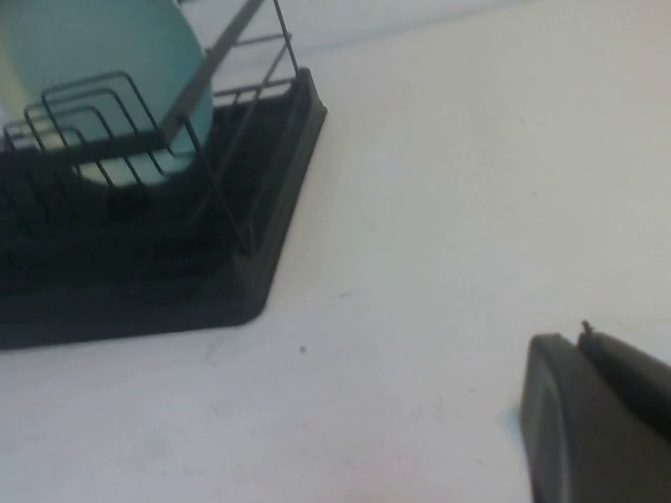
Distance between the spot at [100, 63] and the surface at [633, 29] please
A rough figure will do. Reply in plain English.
Around 47cm.

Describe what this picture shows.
A wire rack with a rounded dish-like item in it stands on a pale surface, with part of a dark gripper at the lower right.

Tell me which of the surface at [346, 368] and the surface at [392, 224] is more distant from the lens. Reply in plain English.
That would be the surface at [392, 224].

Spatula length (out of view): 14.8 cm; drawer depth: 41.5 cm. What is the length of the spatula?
The spatula is 14.8 cm long.

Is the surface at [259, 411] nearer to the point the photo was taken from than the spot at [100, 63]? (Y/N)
Y

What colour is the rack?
The rack is black.

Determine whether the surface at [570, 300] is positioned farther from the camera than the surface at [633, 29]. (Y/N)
N

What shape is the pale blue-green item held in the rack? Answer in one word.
Round

